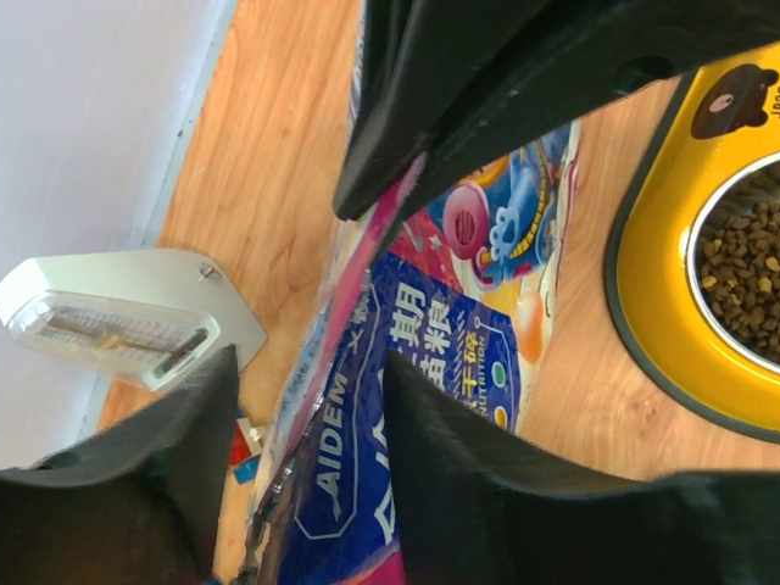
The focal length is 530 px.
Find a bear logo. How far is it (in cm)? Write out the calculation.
Position in the image: (730, 109)
Edges: (705, 95), (767, 113)
Size in the image = sqrt((767 - 705)^2 + (113 - 95)^2) = 65 px
True size: about 3.8 cm
Depth = focal length * true size / size in the image = 530 * 3.8 / 65 = 31.0 cm
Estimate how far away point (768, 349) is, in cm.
32.1
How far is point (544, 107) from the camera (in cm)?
9.3
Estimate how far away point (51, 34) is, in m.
0.383
